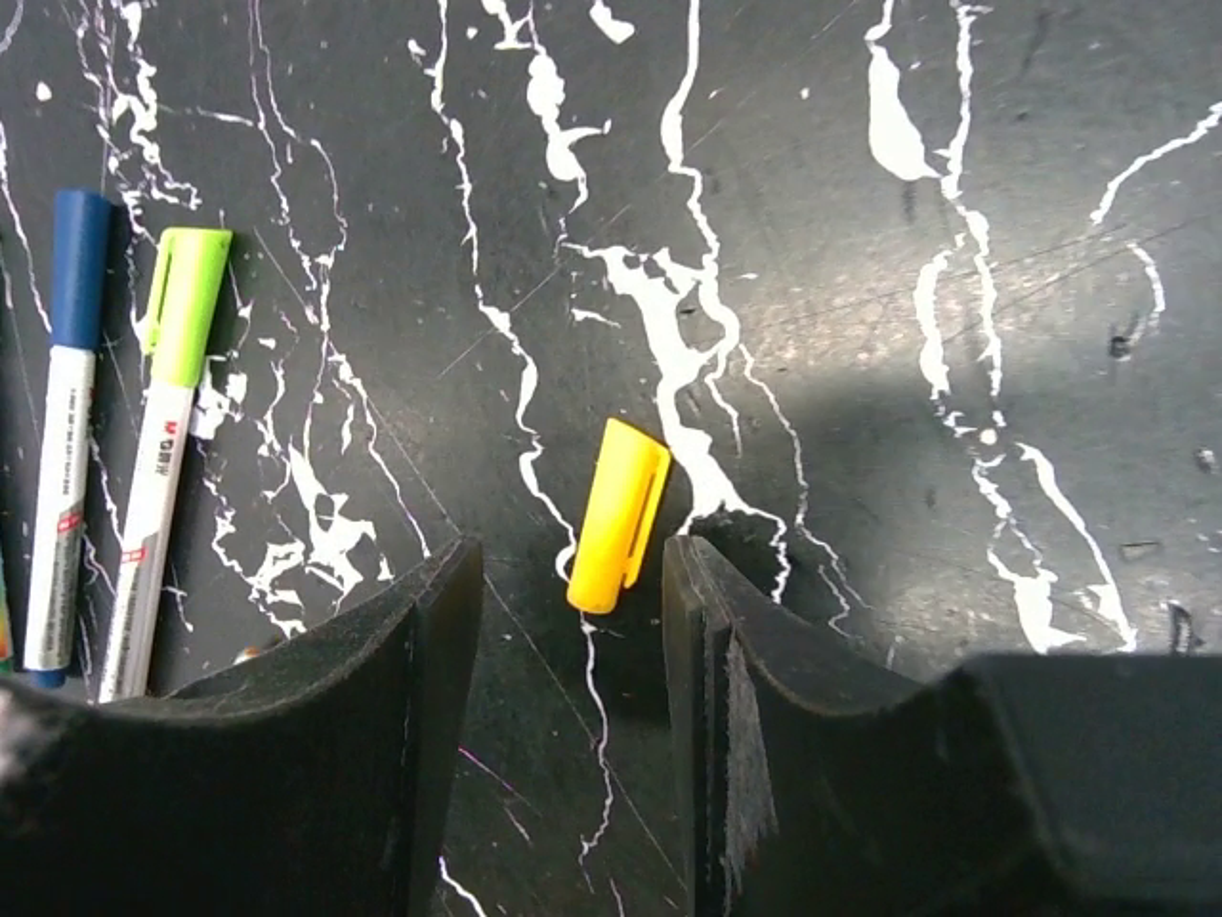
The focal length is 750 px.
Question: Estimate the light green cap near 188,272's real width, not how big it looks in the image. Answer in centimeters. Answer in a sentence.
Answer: The span of the light green cap near 188,272 from edge to edge is 1.6 cm.

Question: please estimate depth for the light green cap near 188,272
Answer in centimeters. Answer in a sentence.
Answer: The distance from the camera to the light green cap near 188,272 is 18.6 cm.

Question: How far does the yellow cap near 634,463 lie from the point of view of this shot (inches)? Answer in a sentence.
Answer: The yellow cap near 634,463 appears at a camera distance of 6.3 in.

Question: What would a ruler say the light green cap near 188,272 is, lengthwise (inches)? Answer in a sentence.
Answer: The longest side of the light green cap near 188,272 is approximately 1.5 in.

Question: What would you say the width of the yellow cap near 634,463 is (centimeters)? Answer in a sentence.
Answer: To grasp the yellow cap near 634,463, the gripper must open about 1.5 cm.

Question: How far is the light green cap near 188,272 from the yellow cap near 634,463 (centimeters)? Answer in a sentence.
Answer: A string stretched from the light green cap near 188,272 to the yellow cap near 634,463 would measure 12.4 cm.

